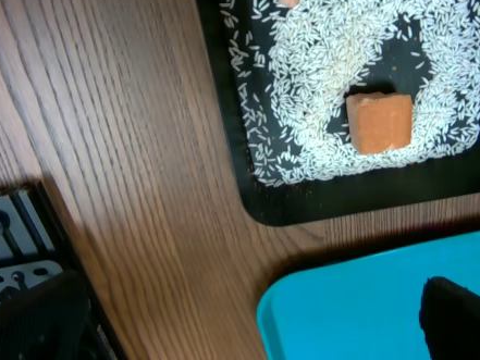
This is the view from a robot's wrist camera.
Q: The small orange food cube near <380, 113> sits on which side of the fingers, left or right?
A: right
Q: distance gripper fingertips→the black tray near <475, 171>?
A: 23.7 centimetres
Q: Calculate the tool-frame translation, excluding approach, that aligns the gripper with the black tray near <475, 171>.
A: right: 16.5 centimetres; down: 4.7 centimetres
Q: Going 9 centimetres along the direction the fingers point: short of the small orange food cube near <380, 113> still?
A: yep
